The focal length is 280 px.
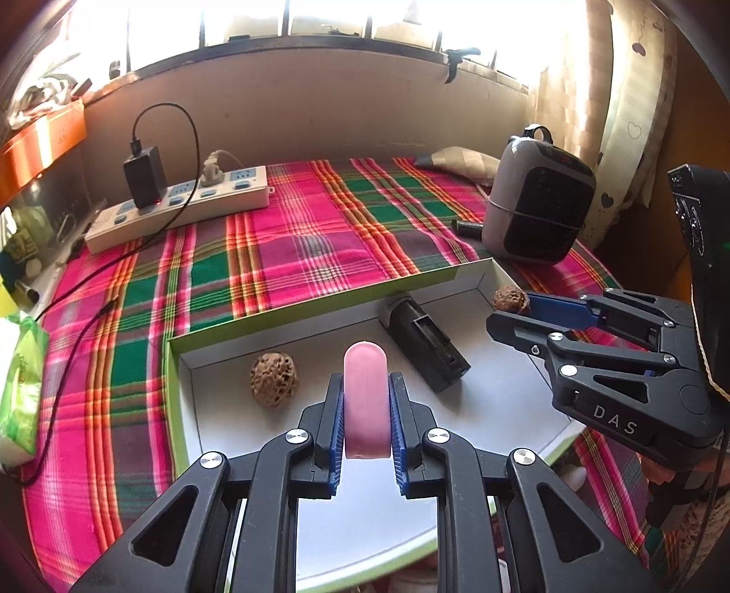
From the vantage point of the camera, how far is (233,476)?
0.062m

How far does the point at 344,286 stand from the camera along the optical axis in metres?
0.221

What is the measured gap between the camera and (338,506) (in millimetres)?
121

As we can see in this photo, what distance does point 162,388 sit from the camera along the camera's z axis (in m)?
0.147

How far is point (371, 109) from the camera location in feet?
1.339

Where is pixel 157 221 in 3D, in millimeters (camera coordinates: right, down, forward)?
(-235, -101, 243)

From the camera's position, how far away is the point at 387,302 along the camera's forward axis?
0.621ft

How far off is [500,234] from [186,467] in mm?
302

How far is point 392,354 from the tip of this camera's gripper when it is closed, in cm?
5.7

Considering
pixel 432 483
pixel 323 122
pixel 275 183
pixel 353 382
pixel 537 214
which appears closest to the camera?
pixel 432 483

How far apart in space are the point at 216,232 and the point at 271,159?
248 mm

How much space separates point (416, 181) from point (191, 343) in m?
0.367

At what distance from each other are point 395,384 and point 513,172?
0.711 ft

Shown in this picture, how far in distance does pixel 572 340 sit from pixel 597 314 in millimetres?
41

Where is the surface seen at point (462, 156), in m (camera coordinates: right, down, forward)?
(0.160, -0.250, 0.389)

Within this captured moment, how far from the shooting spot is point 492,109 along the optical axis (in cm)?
44.7

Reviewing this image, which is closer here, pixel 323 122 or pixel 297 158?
pixel 323 122

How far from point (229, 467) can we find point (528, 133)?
345 millimetres

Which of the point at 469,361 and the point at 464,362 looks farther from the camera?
the point at 469,361

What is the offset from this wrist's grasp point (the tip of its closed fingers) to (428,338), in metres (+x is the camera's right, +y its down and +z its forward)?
(0.040, -0.018, 0.039)

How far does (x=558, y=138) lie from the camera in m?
0.364

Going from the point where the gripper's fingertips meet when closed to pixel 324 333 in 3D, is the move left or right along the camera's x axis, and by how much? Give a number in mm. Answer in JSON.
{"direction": "left", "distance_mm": 27}

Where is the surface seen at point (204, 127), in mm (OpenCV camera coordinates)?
(-265, -302, 336)

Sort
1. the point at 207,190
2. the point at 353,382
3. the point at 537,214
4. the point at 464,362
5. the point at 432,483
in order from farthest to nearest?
the point at 207,190, the point at 537,214, the point at 464,362, the point at 353,382, the point at 432,483

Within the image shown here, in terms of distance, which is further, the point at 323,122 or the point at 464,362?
the point at 323,122

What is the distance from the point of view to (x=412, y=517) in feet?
0.393

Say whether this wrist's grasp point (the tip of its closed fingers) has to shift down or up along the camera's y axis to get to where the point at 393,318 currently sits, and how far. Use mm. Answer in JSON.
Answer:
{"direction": "up", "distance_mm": 30}
